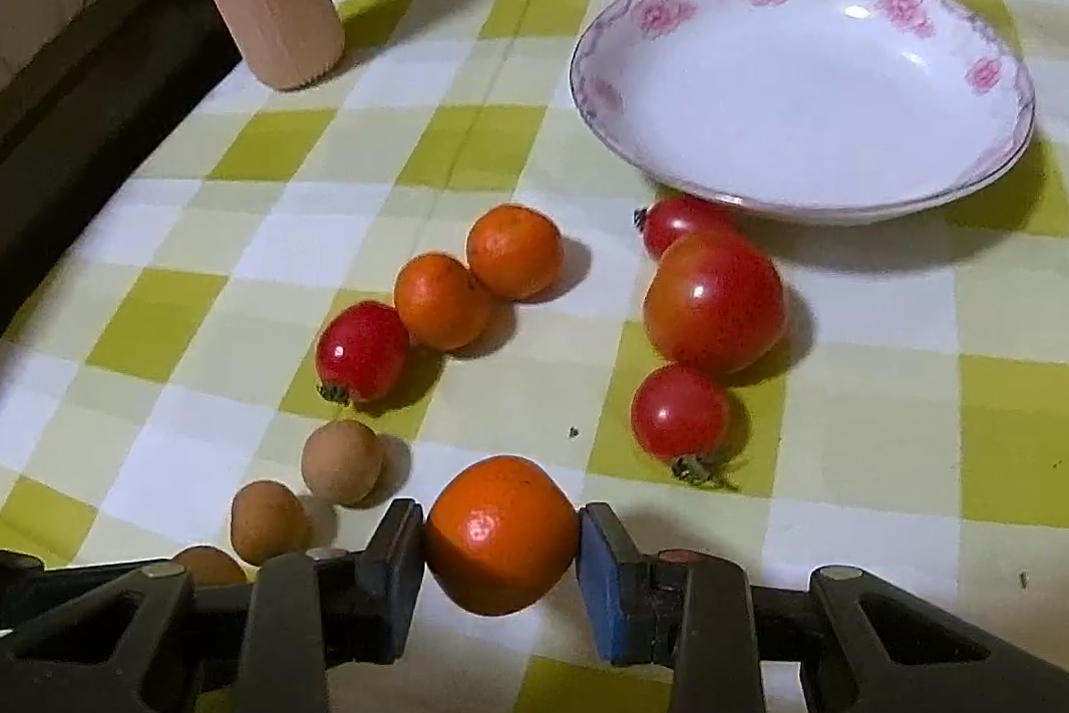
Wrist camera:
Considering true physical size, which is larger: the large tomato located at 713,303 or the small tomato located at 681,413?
The large tomato
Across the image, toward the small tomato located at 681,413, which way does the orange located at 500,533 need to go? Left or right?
Right
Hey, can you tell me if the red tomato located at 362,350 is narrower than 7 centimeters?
Yes
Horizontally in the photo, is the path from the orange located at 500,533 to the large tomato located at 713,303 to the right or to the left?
Right
